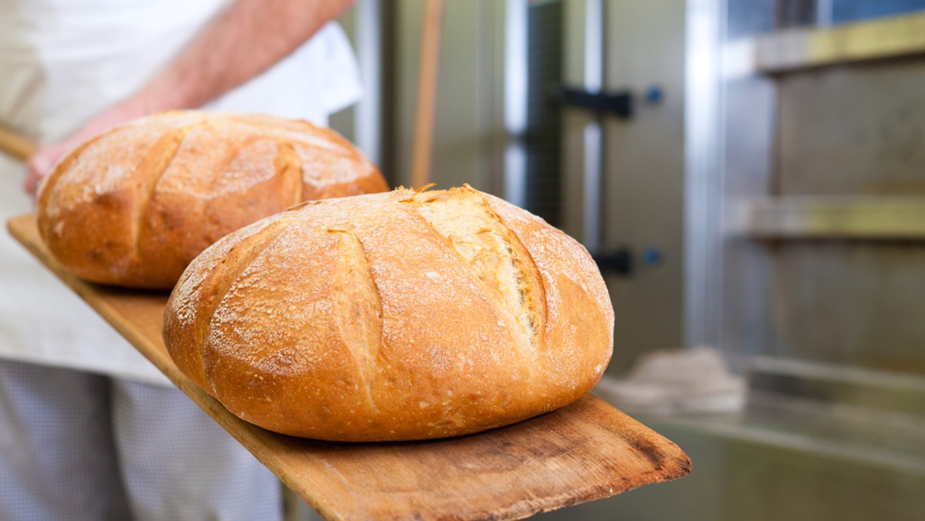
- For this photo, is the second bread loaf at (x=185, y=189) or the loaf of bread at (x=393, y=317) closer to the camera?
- the loaf of bread
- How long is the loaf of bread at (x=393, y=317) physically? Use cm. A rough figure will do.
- 27 cm
